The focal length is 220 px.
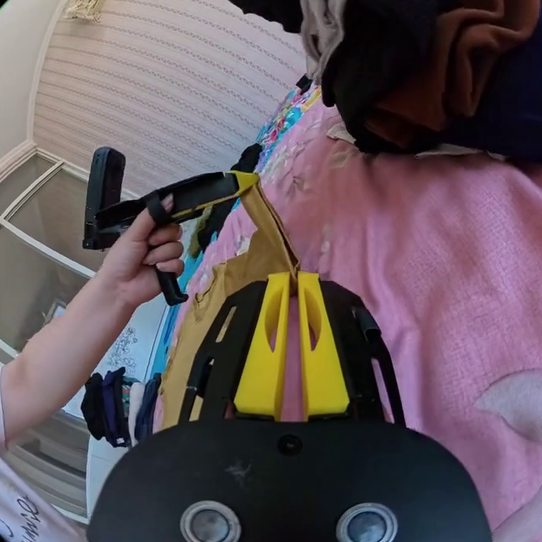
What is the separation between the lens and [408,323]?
0.087 m

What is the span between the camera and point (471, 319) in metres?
0.061

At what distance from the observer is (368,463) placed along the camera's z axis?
3.6cm

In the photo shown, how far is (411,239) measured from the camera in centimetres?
10.0

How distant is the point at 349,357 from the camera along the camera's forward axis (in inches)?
2.74

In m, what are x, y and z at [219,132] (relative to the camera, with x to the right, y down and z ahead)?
(-0.403, -1.033, 1.443)

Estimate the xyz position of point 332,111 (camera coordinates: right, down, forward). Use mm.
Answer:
(94, -260, 292)

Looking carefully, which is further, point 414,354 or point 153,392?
point 153,392

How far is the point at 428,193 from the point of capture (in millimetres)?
99

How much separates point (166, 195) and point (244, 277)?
0.188m

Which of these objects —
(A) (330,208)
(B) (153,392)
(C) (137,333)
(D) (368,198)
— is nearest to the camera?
(D) (368,198)

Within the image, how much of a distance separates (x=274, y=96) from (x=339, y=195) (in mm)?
1533

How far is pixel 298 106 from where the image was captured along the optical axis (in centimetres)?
61.1

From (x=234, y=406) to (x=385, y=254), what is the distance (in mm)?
105

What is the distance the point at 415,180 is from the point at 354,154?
0.098 meters

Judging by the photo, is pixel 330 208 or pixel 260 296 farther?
pixel 330 208

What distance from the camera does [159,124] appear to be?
137.3 centimetres

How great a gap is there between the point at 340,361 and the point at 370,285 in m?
0.056

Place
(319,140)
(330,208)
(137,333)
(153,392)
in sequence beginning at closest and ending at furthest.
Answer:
(330,208), (319,140), (153,392), (137,333)

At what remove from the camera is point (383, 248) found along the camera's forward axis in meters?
0.114

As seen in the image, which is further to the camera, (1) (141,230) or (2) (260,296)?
(1) (141,230)

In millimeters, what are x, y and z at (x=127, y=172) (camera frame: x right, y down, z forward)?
(-1349, -907, 1682)
